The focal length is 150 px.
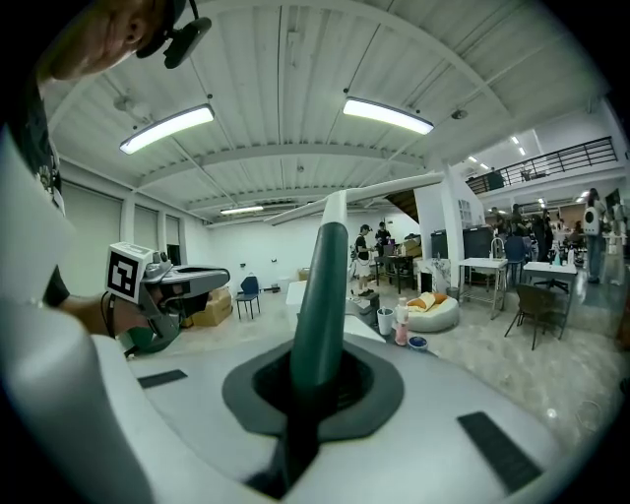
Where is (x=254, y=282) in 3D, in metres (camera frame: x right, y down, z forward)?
(-1.435, 0.636, 3.239)

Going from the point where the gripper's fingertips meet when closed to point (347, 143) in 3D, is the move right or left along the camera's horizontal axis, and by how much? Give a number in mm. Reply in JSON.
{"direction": "right", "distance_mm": 526}

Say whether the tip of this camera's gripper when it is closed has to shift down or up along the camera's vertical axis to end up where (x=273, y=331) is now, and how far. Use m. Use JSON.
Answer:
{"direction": "down", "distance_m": 1.293}

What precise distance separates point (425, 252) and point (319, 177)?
315.6 centimetres

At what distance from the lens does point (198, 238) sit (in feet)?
13.218

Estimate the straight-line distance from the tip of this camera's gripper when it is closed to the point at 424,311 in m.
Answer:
2.372

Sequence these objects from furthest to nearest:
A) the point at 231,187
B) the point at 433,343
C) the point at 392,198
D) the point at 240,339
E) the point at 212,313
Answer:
the point at 392,198, the point at 231,187, the point at 212,313, the point at 240,339, the point at 433,343

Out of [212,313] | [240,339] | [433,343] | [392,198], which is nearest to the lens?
[433,343]

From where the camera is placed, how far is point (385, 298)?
3.280 m

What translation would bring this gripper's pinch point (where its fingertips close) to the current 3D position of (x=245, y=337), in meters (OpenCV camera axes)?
(-1.192, 1.336, 2.068)

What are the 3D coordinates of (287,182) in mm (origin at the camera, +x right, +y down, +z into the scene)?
(-721, -1769, 3436)

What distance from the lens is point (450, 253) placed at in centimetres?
228.3

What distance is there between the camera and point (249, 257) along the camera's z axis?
198.28 inches

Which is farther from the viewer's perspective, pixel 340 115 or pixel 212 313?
pixel 212 313

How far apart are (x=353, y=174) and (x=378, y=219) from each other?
2.887 m

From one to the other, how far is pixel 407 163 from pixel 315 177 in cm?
203.7

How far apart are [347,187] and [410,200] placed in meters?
2.102

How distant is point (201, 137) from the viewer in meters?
1.425

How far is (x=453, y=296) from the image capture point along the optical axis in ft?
7.074

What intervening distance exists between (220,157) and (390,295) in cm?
446.4

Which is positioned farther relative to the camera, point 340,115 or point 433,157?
point 433,157

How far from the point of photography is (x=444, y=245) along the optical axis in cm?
263.9

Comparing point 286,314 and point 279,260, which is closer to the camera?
point 286,314

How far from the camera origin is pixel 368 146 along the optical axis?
224.6cm

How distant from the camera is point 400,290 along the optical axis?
11.316 feet

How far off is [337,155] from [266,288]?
4579 mm

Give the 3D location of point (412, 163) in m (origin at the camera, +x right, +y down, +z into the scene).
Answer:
(1.954, -1.848, 2.468)
